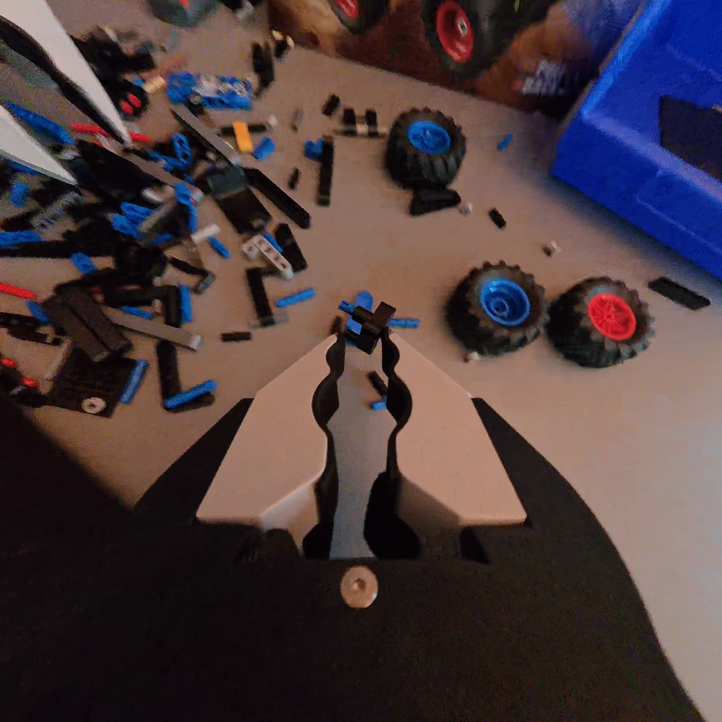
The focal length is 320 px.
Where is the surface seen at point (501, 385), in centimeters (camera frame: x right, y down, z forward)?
(8.6, 1.5, 19.6)

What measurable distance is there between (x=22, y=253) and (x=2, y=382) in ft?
0.26

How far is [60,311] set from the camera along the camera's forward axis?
15.8cm

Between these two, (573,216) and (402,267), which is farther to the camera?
(573,216)

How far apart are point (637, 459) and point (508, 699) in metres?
0.21

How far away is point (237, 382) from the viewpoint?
0.18m

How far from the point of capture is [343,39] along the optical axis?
26.3cm

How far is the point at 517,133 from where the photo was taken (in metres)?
0.27

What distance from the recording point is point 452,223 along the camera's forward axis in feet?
0.77

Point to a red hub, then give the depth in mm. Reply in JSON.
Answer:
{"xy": [604, 319], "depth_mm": 195}

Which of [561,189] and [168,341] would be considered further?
[561,189]

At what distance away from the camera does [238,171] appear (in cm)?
20.8

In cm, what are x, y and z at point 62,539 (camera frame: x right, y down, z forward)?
(-12.1, 7.2, 12.9)

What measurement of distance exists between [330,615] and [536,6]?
14.03 inches

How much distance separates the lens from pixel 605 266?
23.7 cm

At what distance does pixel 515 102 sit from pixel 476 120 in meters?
0.04

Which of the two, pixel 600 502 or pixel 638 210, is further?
pixel 638 210

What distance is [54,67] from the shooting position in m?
0.14
